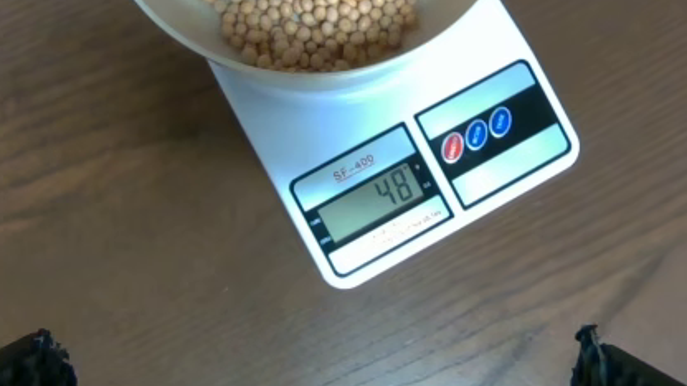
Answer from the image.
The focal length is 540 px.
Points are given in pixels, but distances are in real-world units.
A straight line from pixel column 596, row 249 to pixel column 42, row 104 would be thirty-one centimetres long.
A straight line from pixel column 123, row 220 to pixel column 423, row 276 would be sixteen centimetres long.
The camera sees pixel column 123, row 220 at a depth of twenty-eight centimetres.
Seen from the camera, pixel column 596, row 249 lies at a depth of twenty-nine centimetres.
